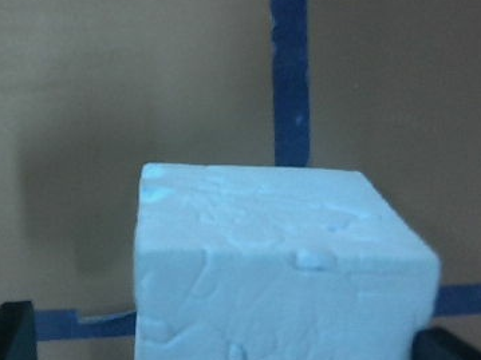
The block at <283, 288> sideways from the fingers: how far? Round it. Spell it out. one centimetre right
Depth of the block at <283, 288> from the viewer? Round it. Spell it out. twelve centimetres
